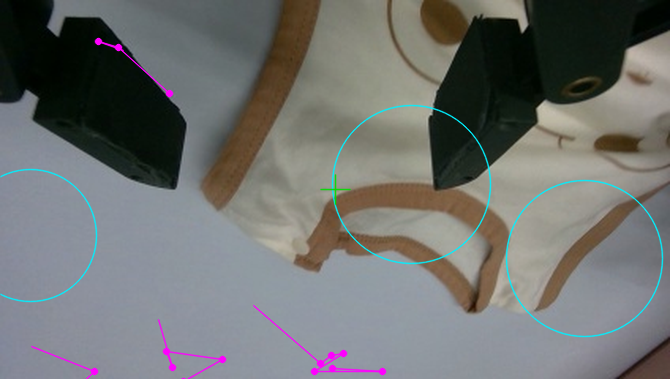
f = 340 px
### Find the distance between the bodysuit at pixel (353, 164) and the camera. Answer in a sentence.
The photo places the bodysuit at pixel (353, 164) at a depth of 152 mm.

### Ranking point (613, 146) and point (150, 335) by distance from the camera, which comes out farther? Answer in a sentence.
As for point (613, 146) and point (150, 335), the farther away is point (150, 335).

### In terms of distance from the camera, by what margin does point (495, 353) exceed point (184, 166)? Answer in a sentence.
The front-to-back separation from point (184, 166) back to point (495, 353) is 98 mm.

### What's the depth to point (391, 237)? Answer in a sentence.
From where the picture was taken, point (391, 237) is about 179 mm away.

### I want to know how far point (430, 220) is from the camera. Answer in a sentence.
The depth of point (430, 220) is 177 mm.

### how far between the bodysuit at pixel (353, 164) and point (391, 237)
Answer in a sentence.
The 3D distance between the bodysuit at pixel (353, 164) and point (391, 237) comes to 49 mm.

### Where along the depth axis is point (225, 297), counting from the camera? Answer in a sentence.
The range from the camera to point (225, 297) is 184 mm.

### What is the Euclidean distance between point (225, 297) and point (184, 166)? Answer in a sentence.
The 3D distance between point (225, 297) and point (184, 166) comes to 78 mm.

